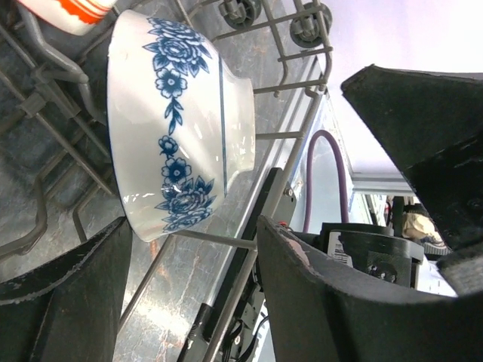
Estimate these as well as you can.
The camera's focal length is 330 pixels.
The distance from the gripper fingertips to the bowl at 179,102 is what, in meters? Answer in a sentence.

The distance from the fingertips to the bowl at 179,102 is 0.055 m.

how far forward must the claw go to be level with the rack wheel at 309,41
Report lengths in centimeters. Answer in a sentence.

For the fingertips to be even with the rack wheel at 309,41, the arm must advance 14.9 cm.

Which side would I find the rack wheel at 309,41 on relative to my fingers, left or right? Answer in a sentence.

In the photo, the rack wheel at 309,41 is found to the right of the gripper.

